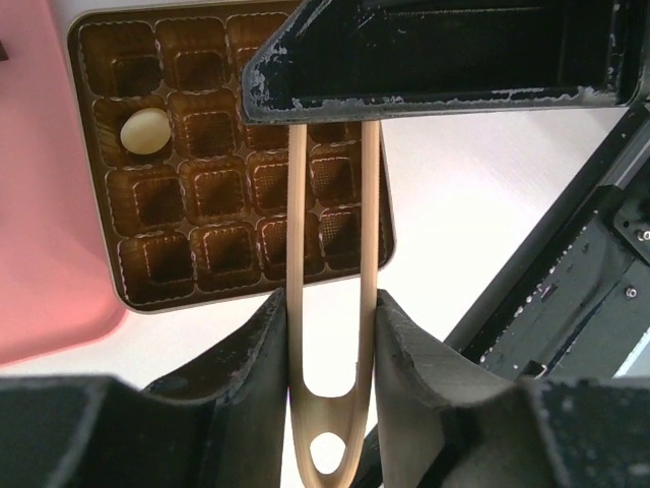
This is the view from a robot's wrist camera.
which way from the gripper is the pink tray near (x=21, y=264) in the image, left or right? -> Left
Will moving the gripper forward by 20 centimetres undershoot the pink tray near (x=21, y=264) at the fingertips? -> Nope
